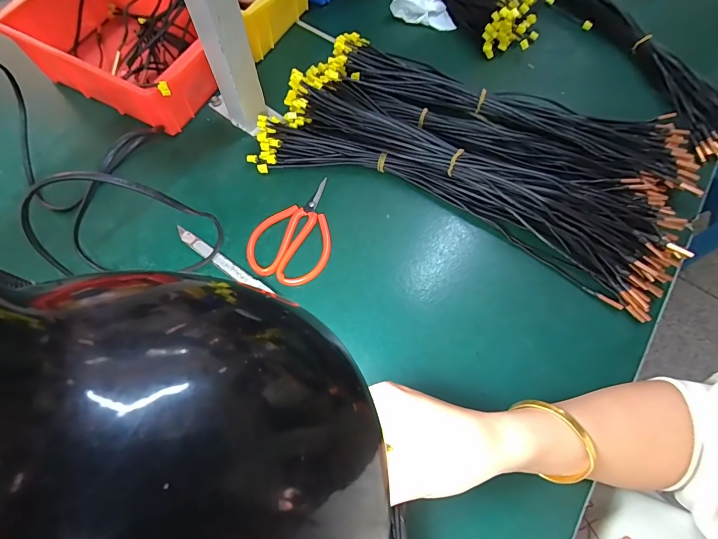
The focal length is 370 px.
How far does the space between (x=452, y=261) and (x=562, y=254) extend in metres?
0.101

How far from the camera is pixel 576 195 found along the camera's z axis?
334 millimetres

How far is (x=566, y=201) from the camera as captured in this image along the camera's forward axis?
1.099ft

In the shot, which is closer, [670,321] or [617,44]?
[617,44]

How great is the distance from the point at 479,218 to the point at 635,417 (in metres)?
0.200

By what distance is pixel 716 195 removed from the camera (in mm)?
975

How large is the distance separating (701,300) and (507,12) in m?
1.230

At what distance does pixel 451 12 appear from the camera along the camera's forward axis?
481 mm

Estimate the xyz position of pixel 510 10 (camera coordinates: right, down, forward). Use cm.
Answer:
(17.3, -29.7, 42.9)

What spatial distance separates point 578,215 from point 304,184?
25.9cm

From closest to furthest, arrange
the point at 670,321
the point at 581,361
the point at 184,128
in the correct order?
1. the point at 581,361
2. the point at 184,128
3. the point at 670,321

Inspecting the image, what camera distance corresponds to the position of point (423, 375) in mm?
314

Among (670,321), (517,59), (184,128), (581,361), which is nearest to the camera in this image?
(581,361)

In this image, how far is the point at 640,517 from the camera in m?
0.308

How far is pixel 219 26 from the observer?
297 mm

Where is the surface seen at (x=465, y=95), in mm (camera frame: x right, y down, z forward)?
(116, -188, 405)

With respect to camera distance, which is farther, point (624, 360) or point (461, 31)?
point (461, 31)

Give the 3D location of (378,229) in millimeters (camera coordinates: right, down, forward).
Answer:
(19, -39, 362)

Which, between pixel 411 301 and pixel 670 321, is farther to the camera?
pixel 670 321

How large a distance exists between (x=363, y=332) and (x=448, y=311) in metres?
0.079

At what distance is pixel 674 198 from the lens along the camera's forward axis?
37.2 cm

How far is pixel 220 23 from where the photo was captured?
297 millimetres

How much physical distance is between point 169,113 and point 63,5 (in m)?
0.185
